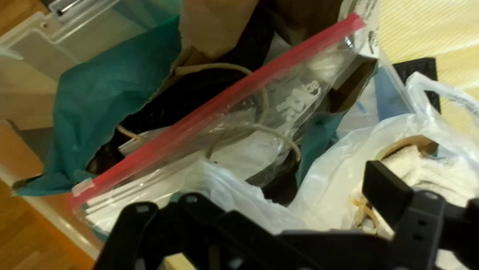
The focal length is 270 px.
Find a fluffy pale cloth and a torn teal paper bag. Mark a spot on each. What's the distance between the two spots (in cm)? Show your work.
Fluffy pale cloth: at (444, 175), depth ≈ 31.6 cm
Torn teal paper bag: at (107, 87), depth ≈ 30.1 cm
Gap in the image plane ≈ 39.3 cm
Depth gap = 31.6 - 30.1 = 1.5 cm
Straight-line distance = sqrt(gap in the image plane^2 + depth gap^2) = sqrt(39.3^2 + 1.5^2) = 39.3 cm
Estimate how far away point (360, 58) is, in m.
0.262
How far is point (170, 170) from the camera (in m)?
0.212
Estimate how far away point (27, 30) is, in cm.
24.2
